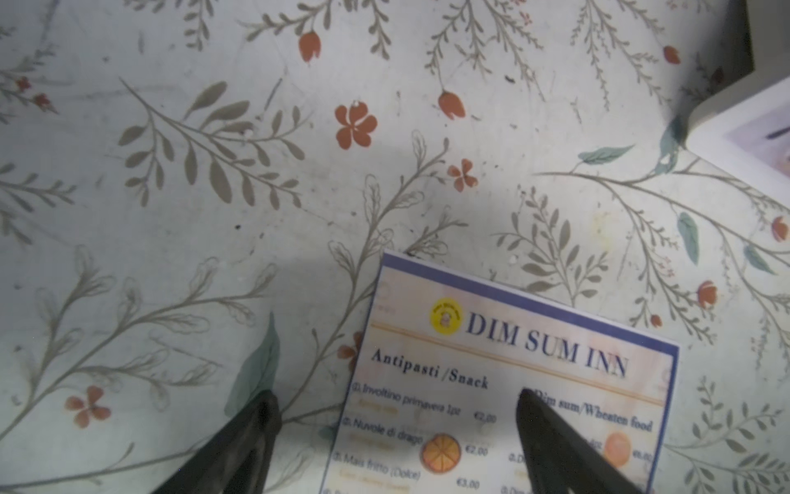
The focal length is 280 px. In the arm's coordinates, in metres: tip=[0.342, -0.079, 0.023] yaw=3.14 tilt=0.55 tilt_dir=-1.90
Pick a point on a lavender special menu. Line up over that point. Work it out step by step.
Lavender special menu: at (465, 340)
Going straight down, the gripper lands at: (390, 391)
Gap right in the picture ≈ 0.030 m
Gap up in the picture ≈ 0.017 m
Picture right, in the arm's axes = (cos(yaw), sin(yaw)) = (cos(3.14), sin(3.14)) = (-1.000, 0.002)
Picture up, in the arm's axes = (-sin(yaw), cos(yaw)) = (-0.002, -1.000)
Move = gap right × picture right + gap up × picture up = 0.030 × (-1.000, 0.002) + 0.017 × (-0.002, -1.000) = (-0.030, -0.017) m
New position = tip + move = (0.342, -0.079) + (-0.030, -0.017) = (0.312, -0.096) m
Distance to move = √((-0.030)² + (-0.017)²) = 0.034 m
Already lined up (within 0.02 m)? 0.034 ≥ 0.02, so no
